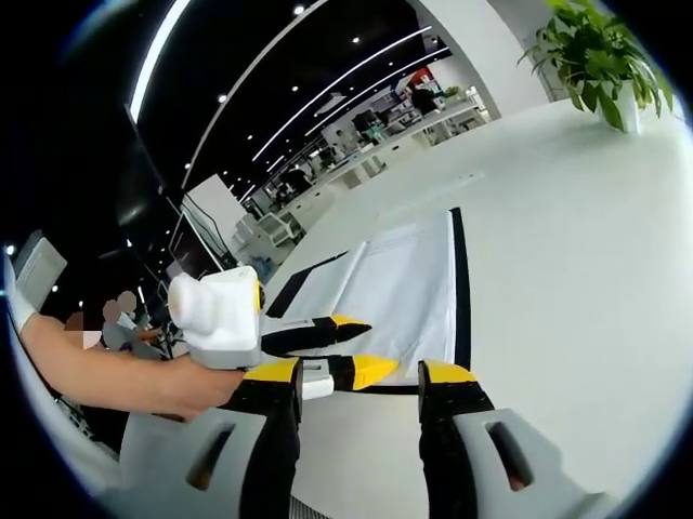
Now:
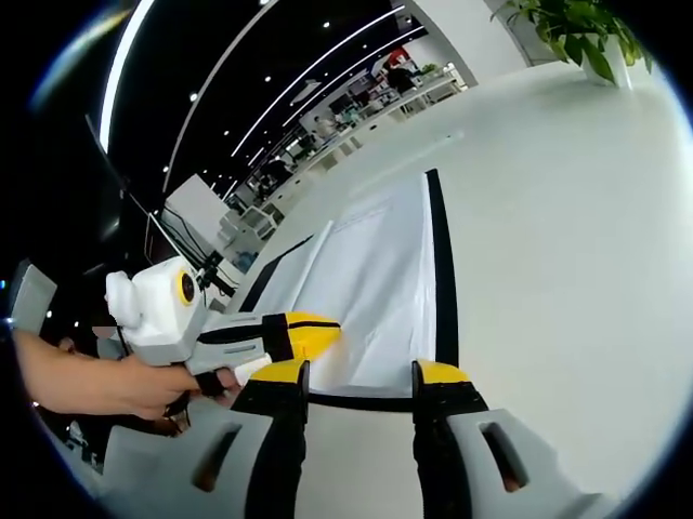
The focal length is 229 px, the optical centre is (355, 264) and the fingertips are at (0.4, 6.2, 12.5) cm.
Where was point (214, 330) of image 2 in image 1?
[270, 333]
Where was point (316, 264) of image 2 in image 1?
[352, 281]
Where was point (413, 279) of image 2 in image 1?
[439, 300]
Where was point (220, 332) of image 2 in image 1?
[276, 335]
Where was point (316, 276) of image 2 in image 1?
[354, 291]
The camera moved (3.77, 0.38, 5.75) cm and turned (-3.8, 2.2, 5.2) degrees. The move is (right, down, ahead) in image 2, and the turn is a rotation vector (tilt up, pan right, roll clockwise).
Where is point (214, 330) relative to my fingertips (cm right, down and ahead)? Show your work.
Match in image 1: (270, 333)
Lens distortion: too large to triangulate
Depth by eye ≈ 16.5 cm
Right of the camera ≈ -12.2 cm
Down from the camera ≈ 5.7 cm
Offset = (right, down, depth) - fingertips = (-12.2, 5.7, 16.5) - (0.4, 6.2, 12.5) = (-12.6, -0.5, 4.0) cm
Between the fingers? no
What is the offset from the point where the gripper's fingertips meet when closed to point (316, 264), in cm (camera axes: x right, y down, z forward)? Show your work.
Match in image 1: (352, 281)
Lens distortion: small
Without the rotation = (352, 281) rotated by (3.8, -2.2, -5.2) degrees = (344, 266)
Parallax in x = 344 - 316 = 28 px
Pixels from centre = 344 - 355 = -11 px
Depth = (focal length × move right - pixels from centre × move ahead) / parallax = (229 × 3.77 - (-11) × 5.75) / 28 = (863.33 - (-63.25)) / 28 = 926.58 / 28 = 33.1 cm
Right of the camera = (x - centre x) × depth / focal length = (316 - 355) × 33.1 / 229 = -5.6 cm
Down from the camera = (y - centre y) × depth / focal length = (264 - 264) × 33.1 / 229 = 0.0 cm
Offset = (right, down, depth) - fingertips = (-5.6, 0.0, 33.1) - (0.4, 6.2, 12.5) = (-6.0, -6.2, 20.6) cm
Between the fingers? no
